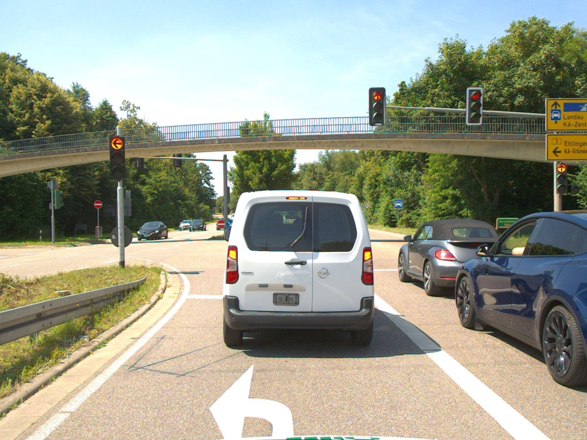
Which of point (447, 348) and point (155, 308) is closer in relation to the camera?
point (447, 348)

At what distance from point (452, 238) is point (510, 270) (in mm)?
4837

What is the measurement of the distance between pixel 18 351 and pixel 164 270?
10092mm

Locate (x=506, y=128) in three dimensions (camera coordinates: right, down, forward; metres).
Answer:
(13.76, -5.65, 38.06)

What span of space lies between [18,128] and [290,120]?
3294cm

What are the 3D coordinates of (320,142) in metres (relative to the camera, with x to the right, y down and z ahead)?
(1.70, -4.67, 37.39)

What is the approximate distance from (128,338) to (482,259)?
4806 mm

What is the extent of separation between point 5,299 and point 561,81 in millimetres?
37066

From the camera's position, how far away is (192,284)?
1332 cm

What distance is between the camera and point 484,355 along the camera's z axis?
21.4ft

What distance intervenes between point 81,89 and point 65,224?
73.0ft

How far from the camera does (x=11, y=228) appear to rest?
52.1m

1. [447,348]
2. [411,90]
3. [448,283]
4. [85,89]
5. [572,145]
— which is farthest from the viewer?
[85,89]

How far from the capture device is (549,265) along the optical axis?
237 inches

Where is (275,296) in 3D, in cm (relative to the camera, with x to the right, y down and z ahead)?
(-20, 81, 659)

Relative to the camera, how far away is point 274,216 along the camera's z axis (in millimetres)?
8324

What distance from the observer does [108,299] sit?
9.29 meters

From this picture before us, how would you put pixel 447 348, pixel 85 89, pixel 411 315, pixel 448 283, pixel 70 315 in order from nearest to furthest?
pixel 447 348, pixel 70 315, pixel 411 315, pixel 448 283, pixel 85 89

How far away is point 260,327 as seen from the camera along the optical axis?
6939mm

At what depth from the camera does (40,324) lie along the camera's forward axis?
6.47 meters

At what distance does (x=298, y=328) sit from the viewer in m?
7.78
